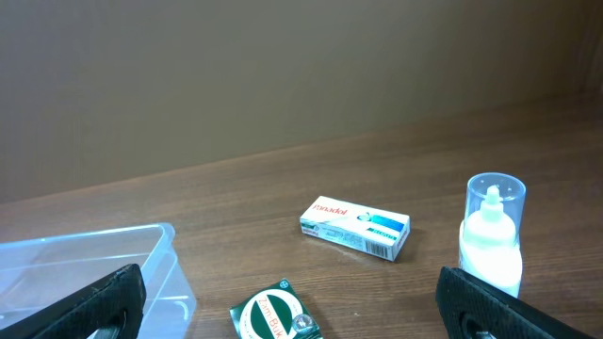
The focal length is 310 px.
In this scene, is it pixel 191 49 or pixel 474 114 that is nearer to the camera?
pixel 191 49

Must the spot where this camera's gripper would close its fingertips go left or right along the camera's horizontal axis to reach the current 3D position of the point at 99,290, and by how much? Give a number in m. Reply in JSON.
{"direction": "left", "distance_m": 0.048}

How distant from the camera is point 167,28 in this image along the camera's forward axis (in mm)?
525

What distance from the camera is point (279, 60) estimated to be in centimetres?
55.3

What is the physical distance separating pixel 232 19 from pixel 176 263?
1.377ft

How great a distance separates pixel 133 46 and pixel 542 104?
755 millimetres

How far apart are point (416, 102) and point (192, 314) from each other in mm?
521

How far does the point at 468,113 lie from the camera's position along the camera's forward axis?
1.963 ft

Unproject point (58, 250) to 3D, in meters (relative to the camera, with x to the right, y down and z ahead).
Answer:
(-0.267, 0.091, 0.337)

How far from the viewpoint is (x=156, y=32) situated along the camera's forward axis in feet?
1.731

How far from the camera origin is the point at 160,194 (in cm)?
57.5

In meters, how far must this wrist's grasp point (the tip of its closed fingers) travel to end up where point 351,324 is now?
0.210

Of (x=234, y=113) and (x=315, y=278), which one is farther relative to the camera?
(x=234, y=113)

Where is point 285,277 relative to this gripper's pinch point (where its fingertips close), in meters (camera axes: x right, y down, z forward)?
(-0.014, 0.085, 0.240)

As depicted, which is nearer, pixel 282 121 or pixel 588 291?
pixel 588 291

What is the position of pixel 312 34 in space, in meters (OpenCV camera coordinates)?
(0.024, -0.234, 0.532)

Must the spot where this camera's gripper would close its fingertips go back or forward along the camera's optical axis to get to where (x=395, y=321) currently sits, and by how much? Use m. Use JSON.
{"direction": "forward", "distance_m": 0.169}

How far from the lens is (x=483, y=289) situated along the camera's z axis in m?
0.075

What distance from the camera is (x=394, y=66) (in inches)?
22.04

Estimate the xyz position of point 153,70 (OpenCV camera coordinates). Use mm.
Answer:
(-268, -181, 559)

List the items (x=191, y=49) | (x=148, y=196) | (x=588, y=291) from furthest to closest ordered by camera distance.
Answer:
(x=148, y=196), (x=191, y=49), (x=588, y=291)

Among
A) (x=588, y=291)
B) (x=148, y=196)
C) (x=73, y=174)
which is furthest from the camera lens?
(x=73, y=174)

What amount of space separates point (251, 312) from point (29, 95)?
24.68 inches

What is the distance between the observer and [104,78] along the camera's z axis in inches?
22.29

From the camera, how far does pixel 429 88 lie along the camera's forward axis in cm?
58.0

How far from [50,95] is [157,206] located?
0.313m

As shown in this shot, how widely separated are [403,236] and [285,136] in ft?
1.169
